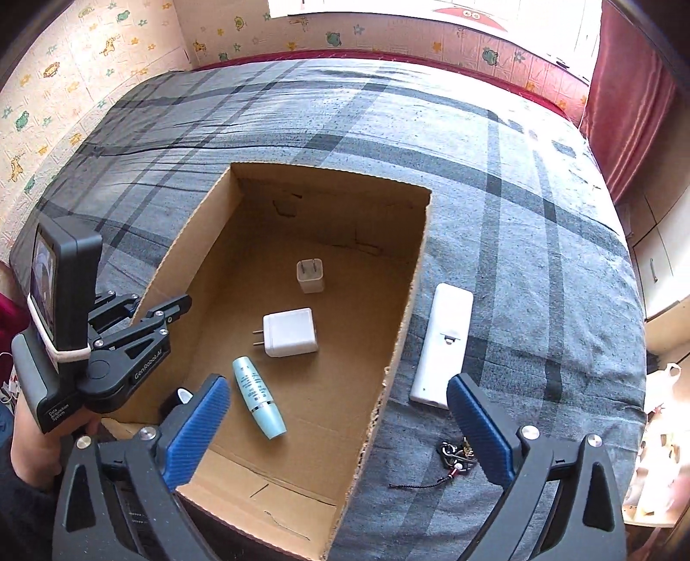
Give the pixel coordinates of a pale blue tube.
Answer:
(259, 397)

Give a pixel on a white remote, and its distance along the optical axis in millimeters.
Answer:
(441,345), 250 millimeters

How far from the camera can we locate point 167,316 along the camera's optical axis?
0.617 feet

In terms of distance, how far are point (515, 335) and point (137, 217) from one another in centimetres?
64.5

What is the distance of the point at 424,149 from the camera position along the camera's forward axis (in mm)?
420

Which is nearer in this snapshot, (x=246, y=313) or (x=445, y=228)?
(x=246, y=313)

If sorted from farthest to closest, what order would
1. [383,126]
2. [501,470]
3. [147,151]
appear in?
[147,151] → [383,126] → [501,470]

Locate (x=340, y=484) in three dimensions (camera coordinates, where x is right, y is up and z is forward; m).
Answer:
(-0.004, -0.193, 0.199)

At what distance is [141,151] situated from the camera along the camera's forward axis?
1.744 feet

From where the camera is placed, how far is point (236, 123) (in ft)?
1.713

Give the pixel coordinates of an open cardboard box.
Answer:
(406,285)

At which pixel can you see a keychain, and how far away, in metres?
[454, 458], 0.203 metres

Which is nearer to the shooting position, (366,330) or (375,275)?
(366,330)

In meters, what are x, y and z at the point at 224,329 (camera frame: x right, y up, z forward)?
(-0.138, -0.055, 0.279)

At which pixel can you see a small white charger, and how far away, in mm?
(309, 276), 275 mm

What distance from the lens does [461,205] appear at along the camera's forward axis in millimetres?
354

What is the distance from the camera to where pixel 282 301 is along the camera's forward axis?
29.3 centimetres

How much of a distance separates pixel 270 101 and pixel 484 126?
0.520 metres

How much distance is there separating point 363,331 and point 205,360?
181 millimetres

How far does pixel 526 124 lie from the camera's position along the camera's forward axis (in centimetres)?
48.6

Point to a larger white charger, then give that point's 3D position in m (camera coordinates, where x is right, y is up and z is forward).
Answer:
(290, 332), at (-0.052, -0.050, 0.247)

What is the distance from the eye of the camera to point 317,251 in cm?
32.1

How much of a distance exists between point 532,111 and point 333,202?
74.3 cm
